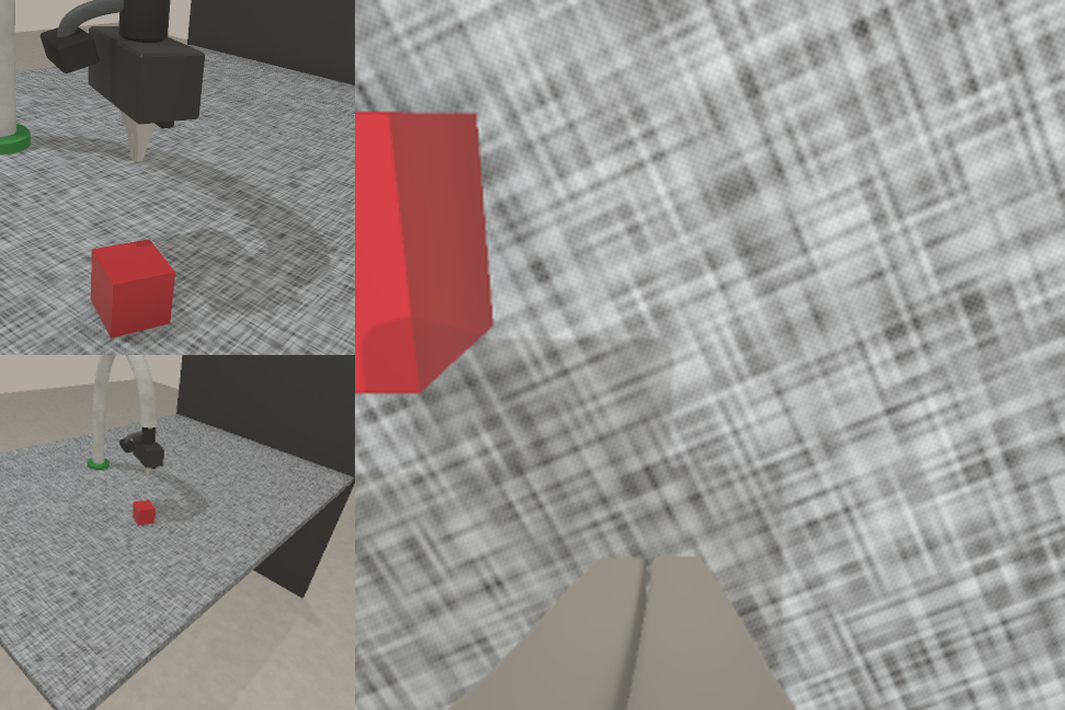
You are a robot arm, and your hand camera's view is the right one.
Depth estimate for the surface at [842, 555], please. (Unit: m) 0.236m
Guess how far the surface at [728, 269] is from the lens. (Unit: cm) 21.0cm
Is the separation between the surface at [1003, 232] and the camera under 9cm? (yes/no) No
